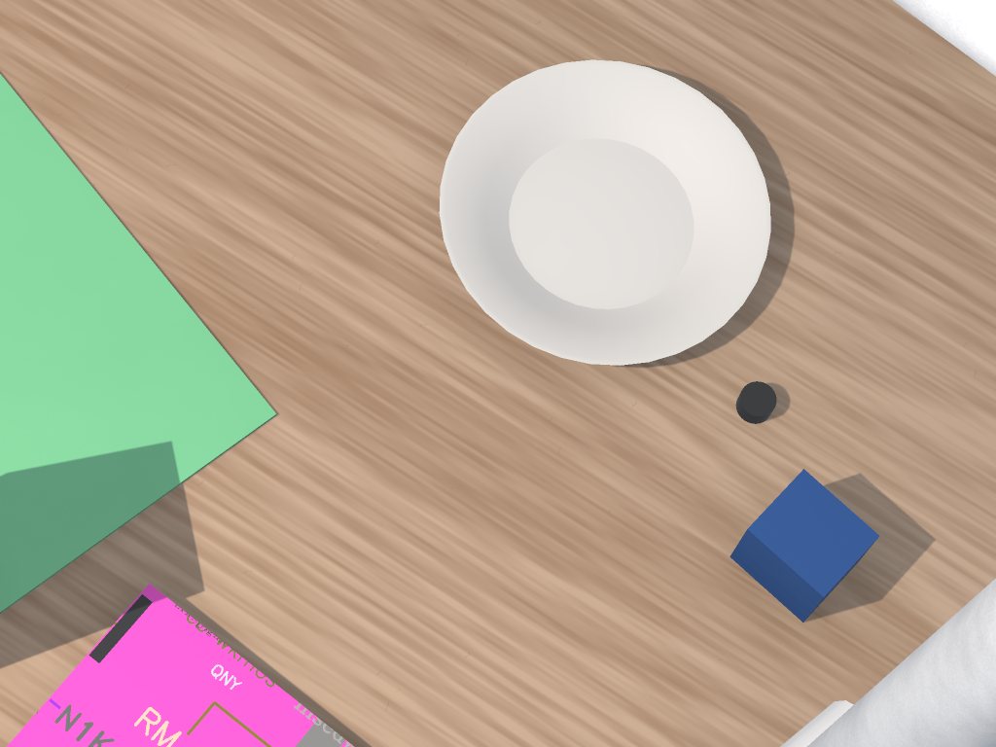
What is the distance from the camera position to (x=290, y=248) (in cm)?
123.7

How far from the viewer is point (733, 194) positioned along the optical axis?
1253 mm

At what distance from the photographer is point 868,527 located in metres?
1.159

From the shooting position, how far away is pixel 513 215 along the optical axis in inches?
49.20

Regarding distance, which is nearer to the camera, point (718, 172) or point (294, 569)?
point (294, 569)

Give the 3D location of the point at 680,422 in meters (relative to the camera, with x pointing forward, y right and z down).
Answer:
(1.222, 0.093, 0.025)

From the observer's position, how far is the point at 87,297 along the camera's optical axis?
121.6cm

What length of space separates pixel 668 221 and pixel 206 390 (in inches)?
10.16

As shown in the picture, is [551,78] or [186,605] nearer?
[186,605]

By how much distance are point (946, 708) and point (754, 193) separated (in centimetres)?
50.8

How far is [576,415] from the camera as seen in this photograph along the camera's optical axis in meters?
1.218

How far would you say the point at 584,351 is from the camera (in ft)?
3.969

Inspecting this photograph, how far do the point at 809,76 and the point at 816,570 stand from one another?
0.297 meters

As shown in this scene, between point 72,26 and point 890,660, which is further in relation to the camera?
point 72,26

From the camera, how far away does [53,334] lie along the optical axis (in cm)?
120.7

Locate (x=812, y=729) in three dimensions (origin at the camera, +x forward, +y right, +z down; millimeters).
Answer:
(1032, 136, 154)

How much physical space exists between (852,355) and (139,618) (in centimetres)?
39.0
